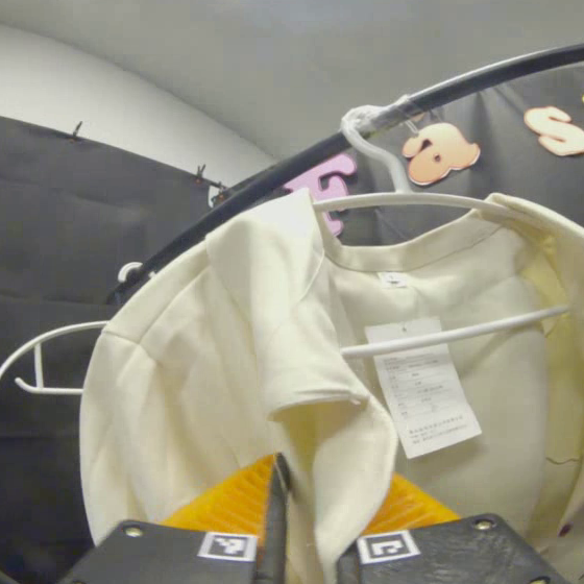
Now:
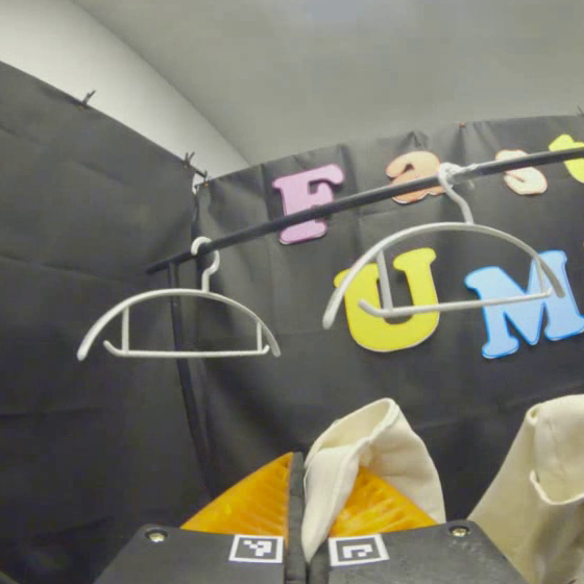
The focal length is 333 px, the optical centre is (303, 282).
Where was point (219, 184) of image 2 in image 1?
[233, 193]
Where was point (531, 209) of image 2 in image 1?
[577, 171]
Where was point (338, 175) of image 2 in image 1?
[349, 165]
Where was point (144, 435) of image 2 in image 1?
hidden
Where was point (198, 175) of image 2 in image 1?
[214, 187]
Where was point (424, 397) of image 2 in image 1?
hidden
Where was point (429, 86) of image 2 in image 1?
[444, 58]
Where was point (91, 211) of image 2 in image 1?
[91, 240]
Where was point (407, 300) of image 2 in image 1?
hidden
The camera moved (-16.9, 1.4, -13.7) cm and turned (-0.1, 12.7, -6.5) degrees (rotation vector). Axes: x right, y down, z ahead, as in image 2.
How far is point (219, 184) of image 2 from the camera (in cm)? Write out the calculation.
Match in image 1: (233, 193)
Lens distortion: too large to triangulate
Depth by eye ~ 145.0 cm
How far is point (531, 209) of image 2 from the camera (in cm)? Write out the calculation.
Match in image 1: (577, 171)
Lens distortion: too large to triangulate
Depth by eye ~ 91.4 cm
